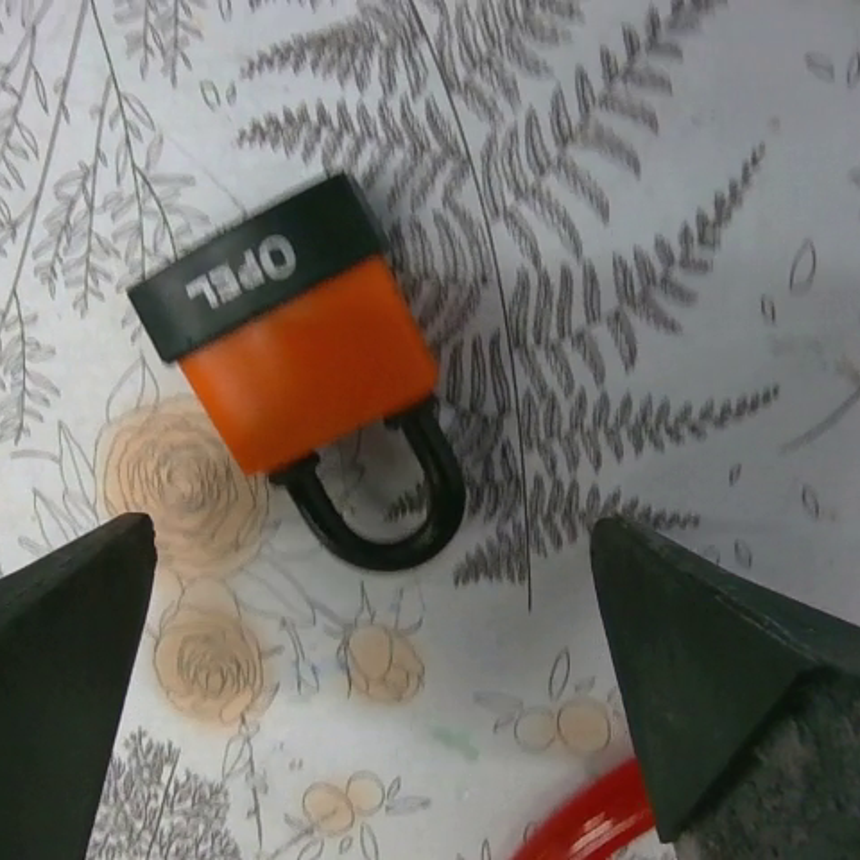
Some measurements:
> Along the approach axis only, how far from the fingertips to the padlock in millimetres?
20
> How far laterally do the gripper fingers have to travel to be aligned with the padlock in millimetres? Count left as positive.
16
